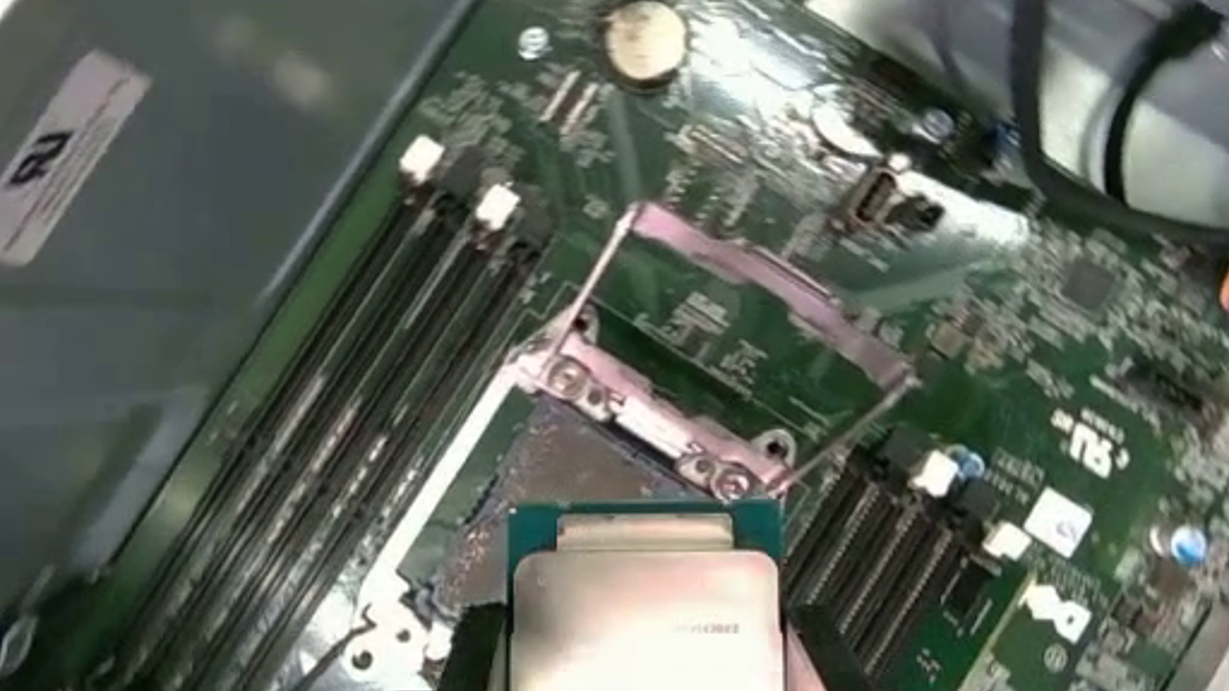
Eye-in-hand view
[request] Is the width of the coin battery larger than 35 millimetres? True or false?
[reply] false
[request] The open socket is the goal; which way does the cpu move relative to the camera: farther or closer?
[reply] farther
[request] To get the green motherboard @ [1076, 325] to the open socket, which way does it have to go in the frame: down or up?
[reply] down
[request] Would a robot that picked up the green motherboard @ [1076, 325] and carried it to the cpu need to move it farther from the camera or closer to the camera?
[reply] closer
